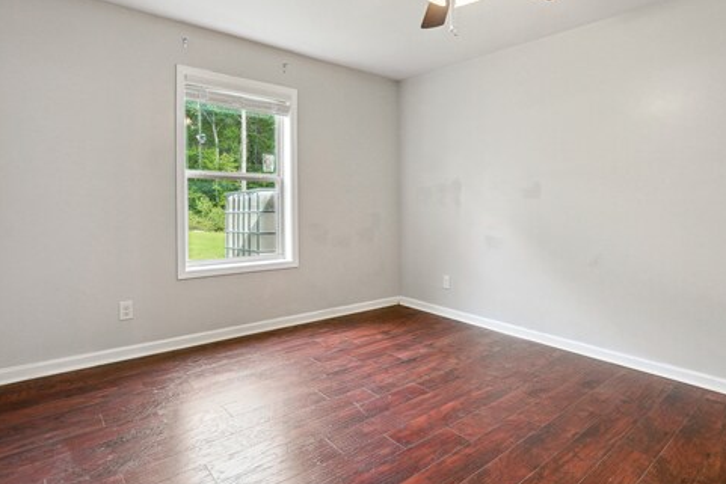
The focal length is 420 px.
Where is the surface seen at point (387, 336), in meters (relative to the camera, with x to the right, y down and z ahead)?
(0.22, 0.81, 3.61)

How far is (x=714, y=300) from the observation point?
94.3 inches

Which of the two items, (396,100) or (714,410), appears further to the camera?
(396,100)

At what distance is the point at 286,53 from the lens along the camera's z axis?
3805mm

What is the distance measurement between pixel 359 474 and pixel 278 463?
374 millimetres

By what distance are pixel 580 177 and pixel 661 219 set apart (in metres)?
0.65

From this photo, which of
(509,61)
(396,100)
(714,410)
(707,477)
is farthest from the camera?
(396,100)

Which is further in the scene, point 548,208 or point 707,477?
point 548,208

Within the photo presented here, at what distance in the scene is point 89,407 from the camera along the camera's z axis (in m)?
2.53

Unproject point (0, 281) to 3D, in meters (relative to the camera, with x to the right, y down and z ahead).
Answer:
(-2.20, 0.23, 2.82)

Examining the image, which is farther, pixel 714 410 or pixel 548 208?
pixel 548 208

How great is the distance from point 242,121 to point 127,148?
3.14ft

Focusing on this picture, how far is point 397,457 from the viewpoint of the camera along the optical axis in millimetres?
1923

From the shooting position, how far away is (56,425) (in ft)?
7.73

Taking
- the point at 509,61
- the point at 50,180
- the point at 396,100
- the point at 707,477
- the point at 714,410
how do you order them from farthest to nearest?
the point at 396,100 → the point at 509,61 → the point at 50,180 → the point at 714,410 → the point at 707,477

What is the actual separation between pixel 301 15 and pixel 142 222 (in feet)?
6.26

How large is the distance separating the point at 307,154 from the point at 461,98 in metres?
1.59

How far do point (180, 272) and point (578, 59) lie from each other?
3496 mm

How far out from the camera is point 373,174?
4.47m

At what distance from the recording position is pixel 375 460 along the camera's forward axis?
6.28ft

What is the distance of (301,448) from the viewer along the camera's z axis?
2.04m

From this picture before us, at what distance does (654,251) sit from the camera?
2.65 metres

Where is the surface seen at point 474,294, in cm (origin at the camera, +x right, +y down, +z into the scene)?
(108, 50, 392)
